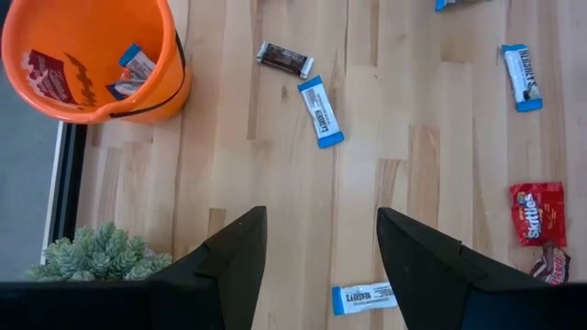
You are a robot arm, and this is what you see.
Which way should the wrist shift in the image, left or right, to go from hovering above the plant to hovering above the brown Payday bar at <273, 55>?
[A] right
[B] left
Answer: [A] right
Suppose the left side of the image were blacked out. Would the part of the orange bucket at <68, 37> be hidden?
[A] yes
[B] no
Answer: [A] yes
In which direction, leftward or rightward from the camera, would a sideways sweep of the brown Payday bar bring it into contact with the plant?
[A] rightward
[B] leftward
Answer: [B] leftward
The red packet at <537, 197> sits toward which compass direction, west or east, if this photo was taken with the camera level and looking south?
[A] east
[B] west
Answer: [B] west
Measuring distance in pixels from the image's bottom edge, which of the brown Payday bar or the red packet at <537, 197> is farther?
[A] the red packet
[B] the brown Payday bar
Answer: [B] the brown Payday bar
